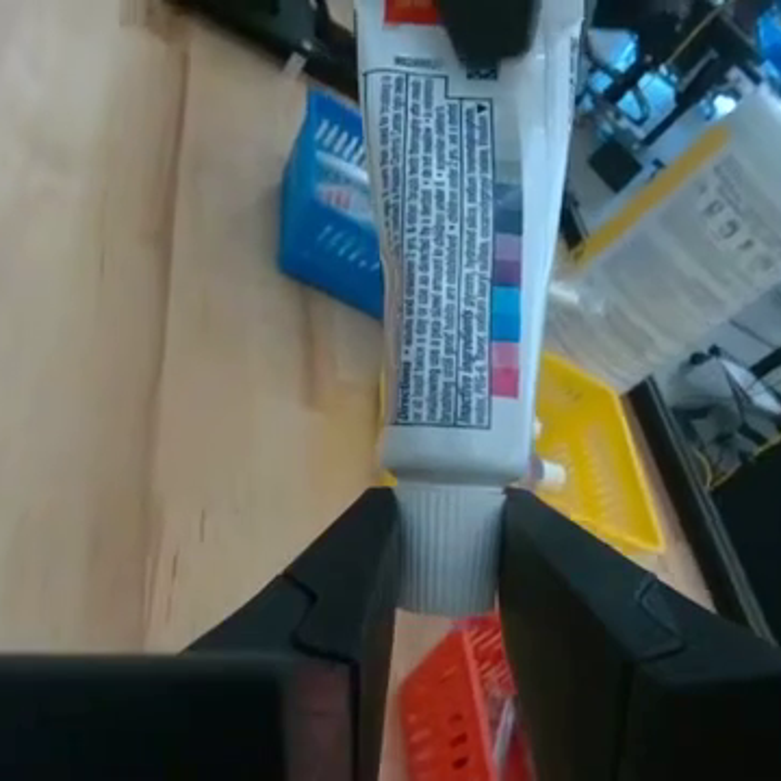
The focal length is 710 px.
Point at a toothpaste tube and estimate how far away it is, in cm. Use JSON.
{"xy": [467, 126], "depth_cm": 10.3}
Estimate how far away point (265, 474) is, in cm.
30.3
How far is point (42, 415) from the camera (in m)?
0.255
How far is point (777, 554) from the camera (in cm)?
253.4
